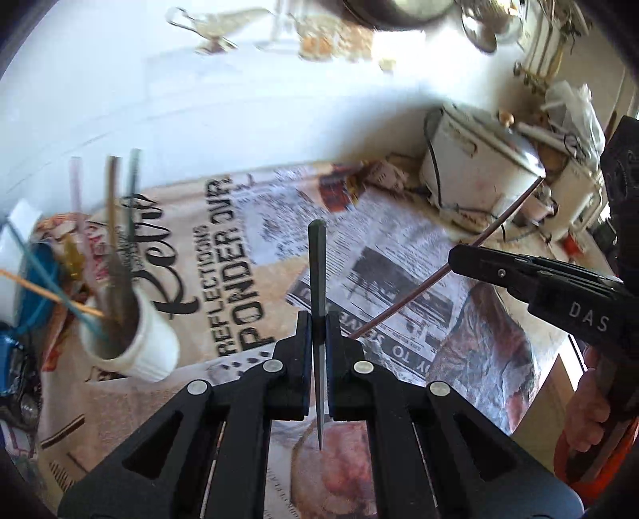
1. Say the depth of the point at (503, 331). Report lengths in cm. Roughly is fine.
Maybe 31 centimeters.
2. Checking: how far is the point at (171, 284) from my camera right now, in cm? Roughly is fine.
Around 29 centimeters.
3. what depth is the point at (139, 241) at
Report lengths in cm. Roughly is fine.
32 centimeters, roughly.
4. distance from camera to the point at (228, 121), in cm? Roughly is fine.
Estimated at 31 centimeters.
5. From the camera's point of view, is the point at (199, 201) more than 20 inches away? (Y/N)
N
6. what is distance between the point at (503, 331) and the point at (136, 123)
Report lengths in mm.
approx 649 millimeters
